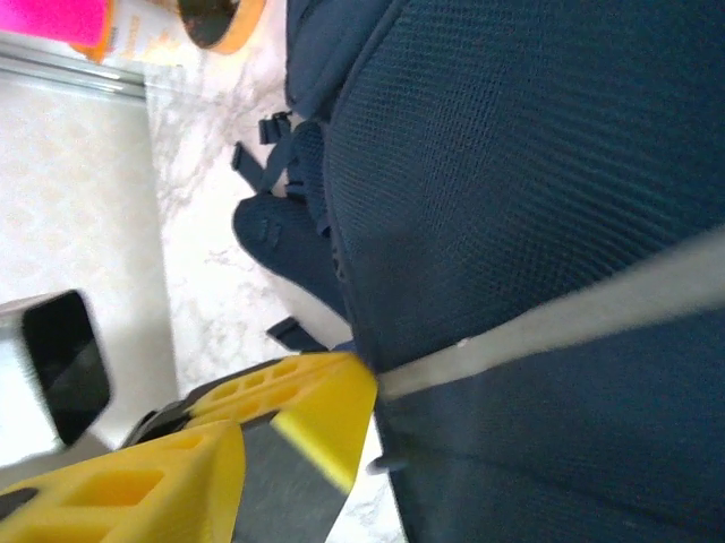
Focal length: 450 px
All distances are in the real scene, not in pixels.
Operator: How far are point (241, 260) and point (223, 332) from each other?
Robot: 92 millimetres
Operator: How far are point (162, 291) and point (133, 463) from each other?
Robot: 660 millimetres
Operator: How far are point (27, 342) and point (120, 122) from each other?
Robot: 666 millimetres
Operator: Give me the difference in range between point (120, 122) and point (241, 260), the first being farther.
Robot: It's 238 millimetres farther away.
Operator: Is the camera closer to point (27, 342) than to point (127, 473)? Write 1 for yes and 0 for no.
Robot: 0
